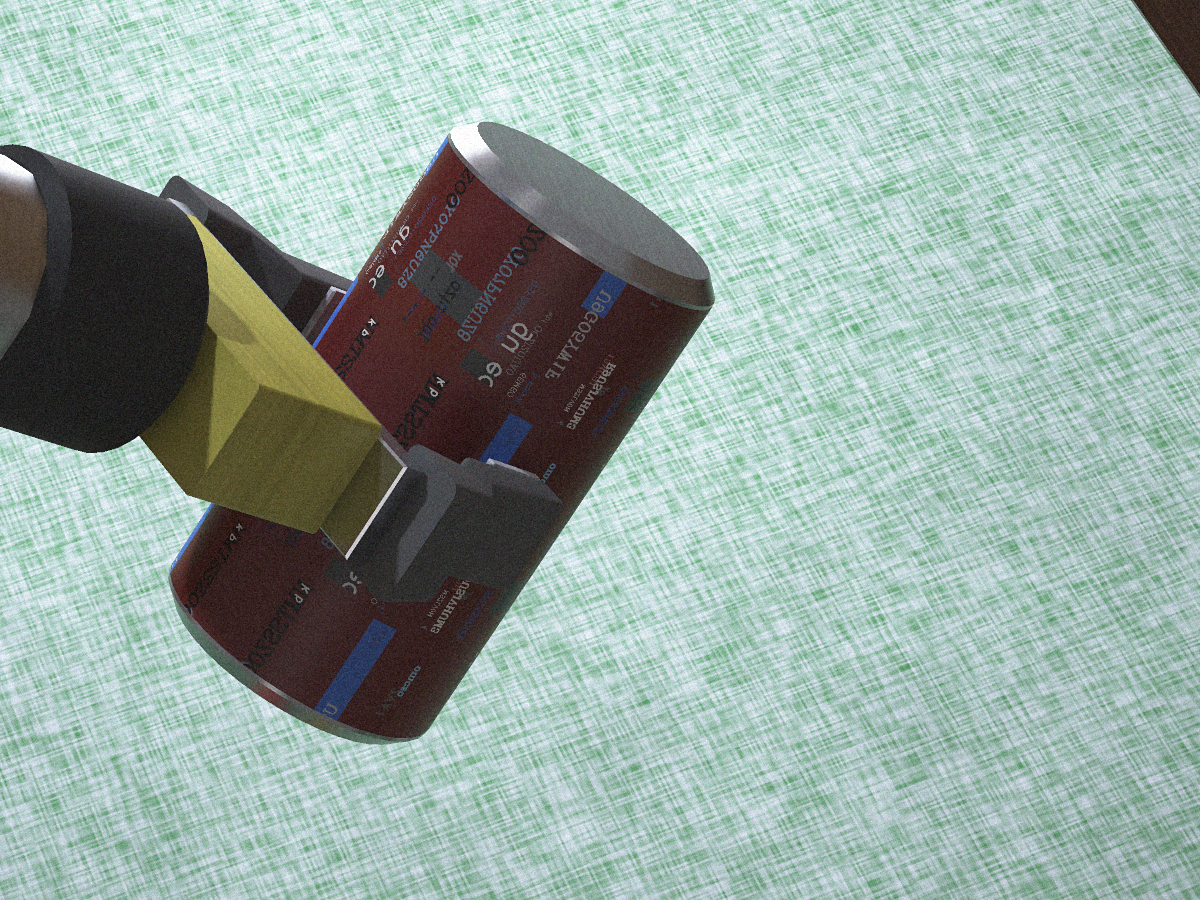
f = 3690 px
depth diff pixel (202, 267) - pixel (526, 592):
-0.461 m
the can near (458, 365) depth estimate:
0.750 m
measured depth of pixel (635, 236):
0.765 m
